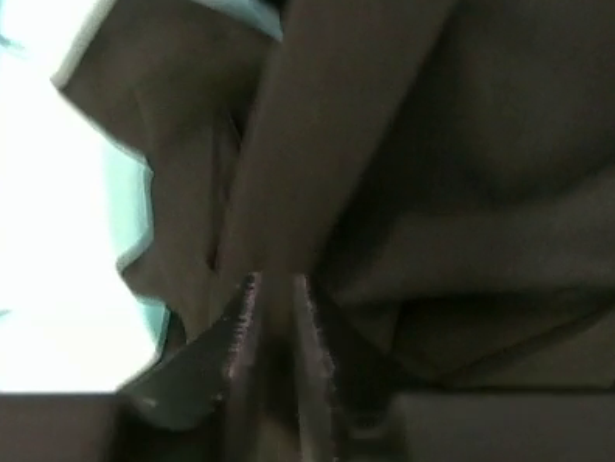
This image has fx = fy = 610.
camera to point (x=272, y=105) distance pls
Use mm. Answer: 152mm
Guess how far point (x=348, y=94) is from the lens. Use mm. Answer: 149mm
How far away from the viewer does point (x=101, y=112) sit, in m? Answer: 0.227m
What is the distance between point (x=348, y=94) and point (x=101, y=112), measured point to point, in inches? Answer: 4.7in
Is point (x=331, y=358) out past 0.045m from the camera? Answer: yep
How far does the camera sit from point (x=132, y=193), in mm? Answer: 244mm
